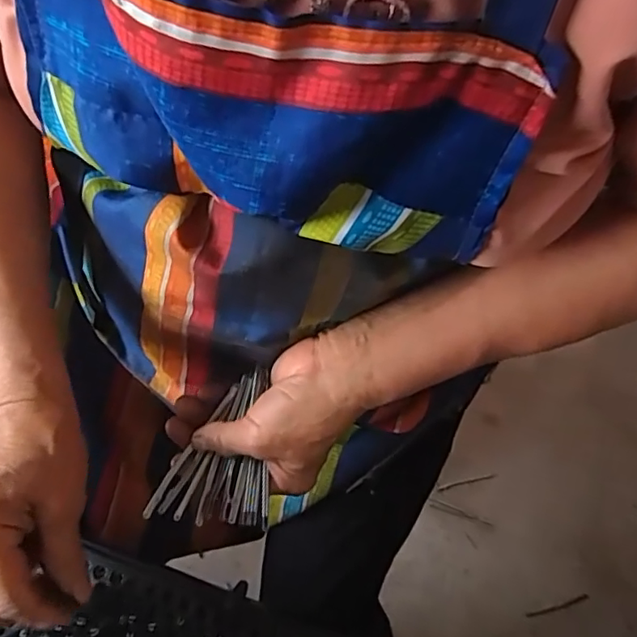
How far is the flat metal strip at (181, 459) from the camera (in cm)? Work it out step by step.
Edge pixels: (237, 386), (159, 514)
Physical size ~ 10.1 cm
Size in the image = sqrt((237 - 159)**2 + (514 - 386)**2) = 150 px
Focal length ~ 550 px
Distance = focal length * physical size / size in the image = 550 * 10.1 / 150 = 37.0 cm
